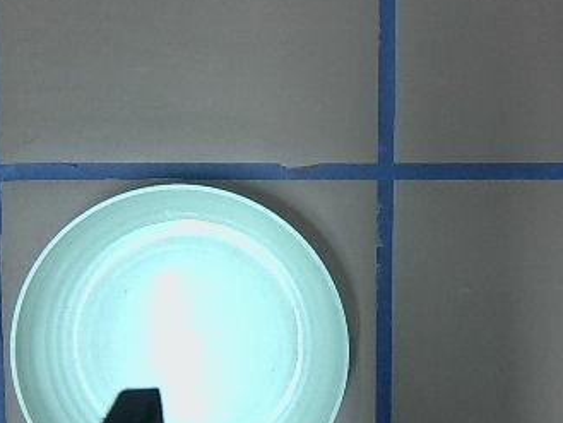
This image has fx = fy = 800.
Operator: Camera-to-spot at x=211, y=278 range? A rough figure will do.
Robot: Roughly 49 cm from the viewpoint.
Operator: Camera distance of the spot at x=156, y=206? A rough figure will do.
Robot: Its depth is about 48 cm.
Operator: Work out how far the spot at x=183, y=300 is from the spot at x=211, y=278. A rough figure will do.
Robot: Close to 2 cm.
Operator: Let me know whether the spot at x=197, y=12 is farther from the camera than 80 cm.
Robot: No.
Operator: Depth to the spot at x=79, y=341, please. A rough figure will do.
Robot: It's about 49 cm away.
Operator: Along the viewing direction, how far away is the spot at x=346, y=100? A rough figure will do.
Robot: Somewhere near 48 cm.
Operator: how about the spot at x=461, y=295, is it farther than 70 cm from the camera
Robot: No.
